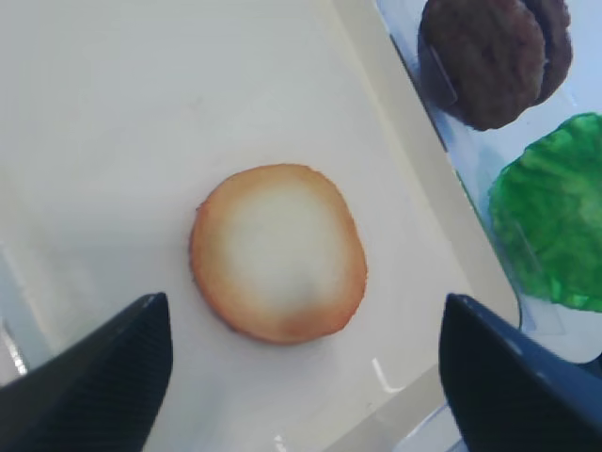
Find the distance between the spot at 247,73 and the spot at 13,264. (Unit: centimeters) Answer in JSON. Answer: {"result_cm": 15.2}
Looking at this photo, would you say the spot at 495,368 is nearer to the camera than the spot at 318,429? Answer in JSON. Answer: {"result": true}
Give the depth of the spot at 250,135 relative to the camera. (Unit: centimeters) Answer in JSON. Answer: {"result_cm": 25.9}
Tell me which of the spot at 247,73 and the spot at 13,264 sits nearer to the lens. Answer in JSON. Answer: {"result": "spot at 13,264"}
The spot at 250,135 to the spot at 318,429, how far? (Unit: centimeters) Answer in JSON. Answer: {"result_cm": 16.1}
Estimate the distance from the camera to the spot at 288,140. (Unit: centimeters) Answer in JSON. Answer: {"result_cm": 26.8}
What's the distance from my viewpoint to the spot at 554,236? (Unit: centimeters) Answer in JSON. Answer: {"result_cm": 30.2}
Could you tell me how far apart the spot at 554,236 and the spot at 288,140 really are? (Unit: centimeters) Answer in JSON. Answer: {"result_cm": 18.5}
